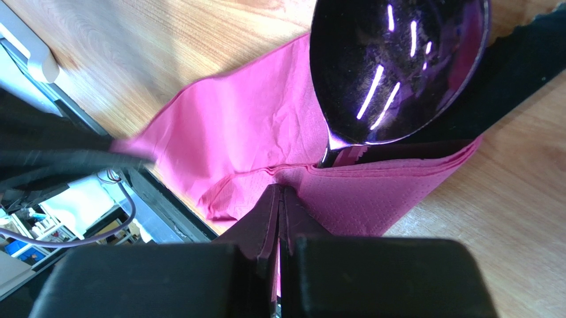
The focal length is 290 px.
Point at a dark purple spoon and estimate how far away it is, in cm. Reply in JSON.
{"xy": [398, 49], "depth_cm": 6.8}
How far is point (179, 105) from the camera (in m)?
0.155
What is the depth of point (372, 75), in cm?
7.6
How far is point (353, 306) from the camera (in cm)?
2.9
